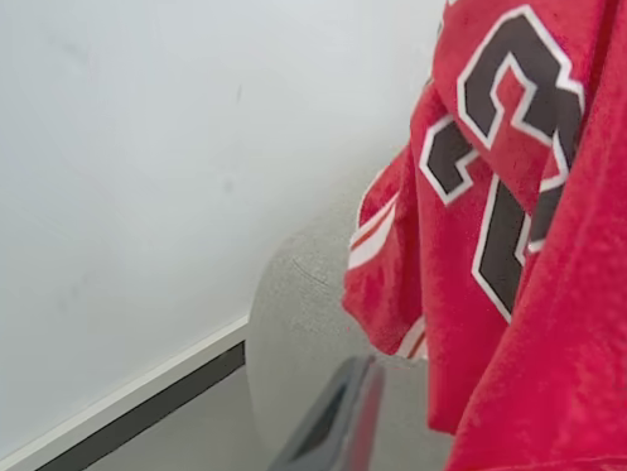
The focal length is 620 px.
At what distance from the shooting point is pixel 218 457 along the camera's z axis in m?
0.765

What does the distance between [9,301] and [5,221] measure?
0.075 m

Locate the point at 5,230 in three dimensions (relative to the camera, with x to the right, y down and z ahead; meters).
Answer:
(-0.259, 0.000, 0.626)

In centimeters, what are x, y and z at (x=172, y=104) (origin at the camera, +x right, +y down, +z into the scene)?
(-13.2, -12.7, 69.4)

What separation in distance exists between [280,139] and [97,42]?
0.234 meters

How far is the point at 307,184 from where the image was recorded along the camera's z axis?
2.823 ft

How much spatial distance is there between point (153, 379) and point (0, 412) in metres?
0.161

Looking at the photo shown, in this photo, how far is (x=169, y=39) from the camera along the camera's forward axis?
0.671m

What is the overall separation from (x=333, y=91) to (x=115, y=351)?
405 mm

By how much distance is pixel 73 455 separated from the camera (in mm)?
735

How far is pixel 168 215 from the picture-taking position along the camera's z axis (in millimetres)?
733

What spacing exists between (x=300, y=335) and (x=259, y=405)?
0.108 meters

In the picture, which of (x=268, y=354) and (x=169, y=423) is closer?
(x=268, y=354)

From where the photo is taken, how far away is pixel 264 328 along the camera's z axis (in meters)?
0.550

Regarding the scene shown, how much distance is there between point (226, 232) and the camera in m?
0.796

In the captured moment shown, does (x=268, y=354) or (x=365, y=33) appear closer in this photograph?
(x=268, y=354)

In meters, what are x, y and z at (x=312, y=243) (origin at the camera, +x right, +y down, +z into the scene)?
(0.001, 0.007, 0.546)

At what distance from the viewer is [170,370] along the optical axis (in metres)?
0.804

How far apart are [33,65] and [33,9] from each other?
0.043 m

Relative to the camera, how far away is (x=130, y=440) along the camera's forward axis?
788 millimetres
